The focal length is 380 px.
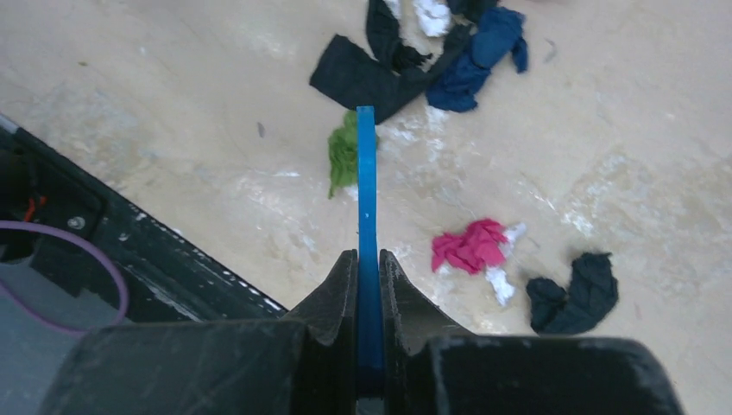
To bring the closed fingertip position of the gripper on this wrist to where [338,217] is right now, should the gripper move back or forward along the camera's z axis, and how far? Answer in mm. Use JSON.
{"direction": "forward", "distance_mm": 214}

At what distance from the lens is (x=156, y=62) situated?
1.216 ft

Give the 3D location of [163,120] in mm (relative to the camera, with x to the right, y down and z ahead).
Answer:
(-212, -93, 377)

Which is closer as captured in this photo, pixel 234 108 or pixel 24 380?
pixel 234 108

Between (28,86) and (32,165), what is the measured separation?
0.087m

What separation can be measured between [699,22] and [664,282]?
8.54 inches

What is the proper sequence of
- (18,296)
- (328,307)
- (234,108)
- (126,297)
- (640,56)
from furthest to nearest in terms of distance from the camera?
(18,296) > (126,297) > (234,108) > (640,56) > (328,307)

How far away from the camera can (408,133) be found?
1.127ft

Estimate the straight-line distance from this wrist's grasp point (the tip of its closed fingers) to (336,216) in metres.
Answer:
0.218

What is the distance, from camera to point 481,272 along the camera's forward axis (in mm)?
349

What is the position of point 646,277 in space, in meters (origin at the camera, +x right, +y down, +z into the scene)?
(0.242, 0.057, 0.328)

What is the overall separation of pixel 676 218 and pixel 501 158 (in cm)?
15.7

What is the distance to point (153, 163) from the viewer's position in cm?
38.4

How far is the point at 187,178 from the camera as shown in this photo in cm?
38.1

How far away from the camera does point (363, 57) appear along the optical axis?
33.6 cm

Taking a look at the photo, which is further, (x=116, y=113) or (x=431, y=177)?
(x=116, y=113)

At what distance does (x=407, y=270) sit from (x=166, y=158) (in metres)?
0.270

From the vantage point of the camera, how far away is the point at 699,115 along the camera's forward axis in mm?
307

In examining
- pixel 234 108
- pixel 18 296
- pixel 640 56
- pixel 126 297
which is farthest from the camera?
pixel 18 296

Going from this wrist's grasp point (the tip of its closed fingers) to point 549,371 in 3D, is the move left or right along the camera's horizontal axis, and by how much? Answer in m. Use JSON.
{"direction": "right", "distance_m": 0.017}

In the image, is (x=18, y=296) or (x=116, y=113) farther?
(x=18, y=296)

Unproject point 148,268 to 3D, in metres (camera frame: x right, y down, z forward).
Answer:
(-0.239, 0.059, 0.396)

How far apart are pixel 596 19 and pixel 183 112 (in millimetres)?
387

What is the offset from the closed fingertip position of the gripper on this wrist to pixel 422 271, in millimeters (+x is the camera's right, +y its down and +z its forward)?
(49, 30, 209)

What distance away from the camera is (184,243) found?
1.270ft

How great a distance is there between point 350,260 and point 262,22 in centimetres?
30.9

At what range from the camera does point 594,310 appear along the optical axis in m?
0.325
